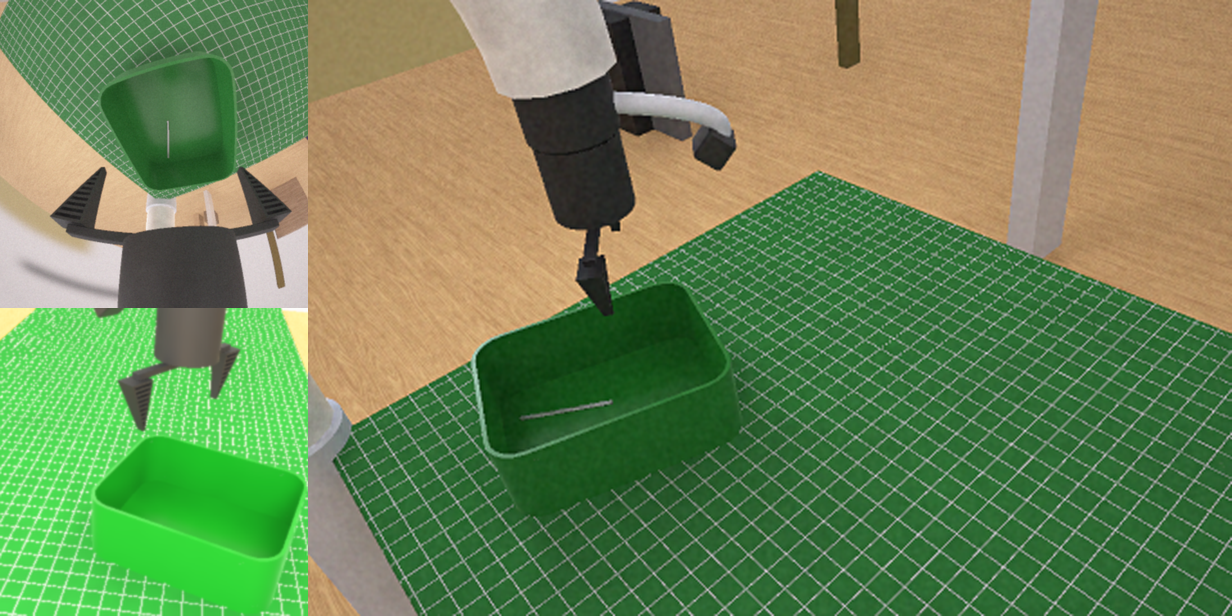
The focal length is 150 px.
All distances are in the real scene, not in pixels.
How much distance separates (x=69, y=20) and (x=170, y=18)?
15.0 cm

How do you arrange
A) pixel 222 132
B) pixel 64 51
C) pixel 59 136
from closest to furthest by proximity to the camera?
1. pixel 64 51
2. pixel 222 132
3. pixel 59 136

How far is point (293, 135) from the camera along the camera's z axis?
0.740 feet

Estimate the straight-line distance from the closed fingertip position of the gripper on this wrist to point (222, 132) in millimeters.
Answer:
178

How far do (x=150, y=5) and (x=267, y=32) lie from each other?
17.0cm

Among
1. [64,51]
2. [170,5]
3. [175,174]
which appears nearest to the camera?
[170,5]

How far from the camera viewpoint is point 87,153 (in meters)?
1.613

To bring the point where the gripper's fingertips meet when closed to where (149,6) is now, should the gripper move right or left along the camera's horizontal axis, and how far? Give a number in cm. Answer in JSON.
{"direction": "left", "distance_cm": 2.5}

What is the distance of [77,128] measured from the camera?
26.5 centimetres

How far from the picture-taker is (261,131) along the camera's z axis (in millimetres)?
234

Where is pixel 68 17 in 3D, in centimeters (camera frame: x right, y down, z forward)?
(-13.2, -20.1, 13.0)

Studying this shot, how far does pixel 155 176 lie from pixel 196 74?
0.624ft

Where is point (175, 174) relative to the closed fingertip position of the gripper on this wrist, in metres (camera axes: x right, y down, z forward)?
(0.024, 0.025, 0.164)

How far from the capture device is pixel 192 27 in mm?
143

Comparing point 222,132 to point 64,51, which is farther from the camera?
point 222,132

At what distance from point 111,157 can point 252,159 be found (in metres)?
0.309

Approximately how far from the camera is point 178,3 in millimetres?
121

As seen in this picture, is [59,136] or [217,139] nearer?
[217,139]

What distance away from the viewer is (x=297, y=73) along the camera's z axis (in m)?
0.146

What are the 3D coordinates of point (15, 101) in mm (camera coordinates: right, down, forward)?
(-1655, -613, 1166)

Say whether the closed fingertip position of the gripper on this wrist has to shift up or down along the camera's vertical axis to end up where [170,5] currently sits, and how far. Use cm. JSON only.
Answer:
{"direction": "up", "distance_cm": 20.4}

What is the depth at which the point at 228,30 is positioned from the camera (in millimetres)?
135

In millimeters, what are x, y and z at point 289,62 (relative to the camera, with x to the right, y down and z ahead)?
(217, -151, 139)

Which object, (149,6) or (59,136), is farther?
(59,136)

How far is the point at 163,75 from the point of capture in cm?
19.2

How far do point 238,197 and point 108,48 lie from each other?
2.447 m

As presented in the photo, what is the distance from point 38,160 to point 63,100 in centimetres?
224.3
